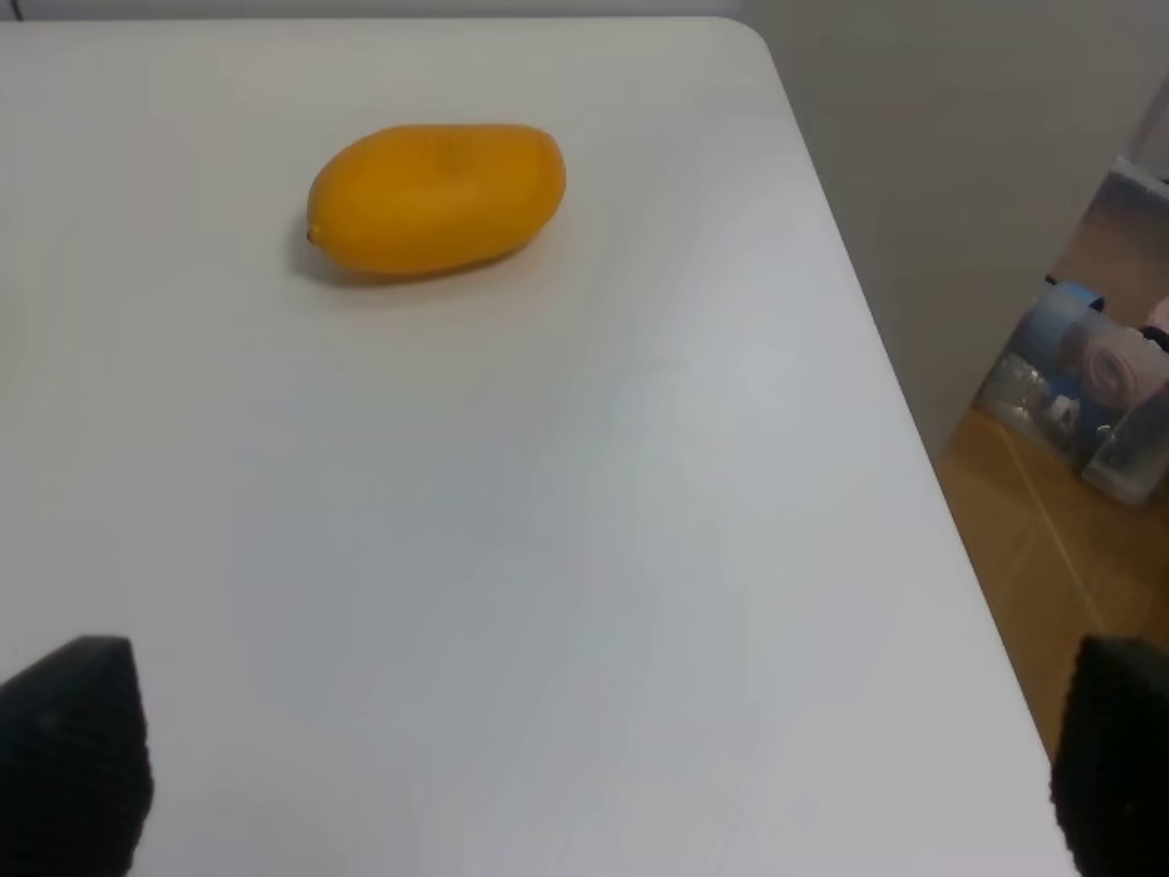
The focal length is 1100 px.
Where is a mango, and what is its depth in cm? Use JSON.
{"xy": [435, 200], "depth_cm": 47.0}
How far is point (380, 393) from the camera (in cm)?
45.4
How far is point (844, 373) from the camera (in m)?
0.468
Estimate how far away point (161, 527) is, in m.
0.414
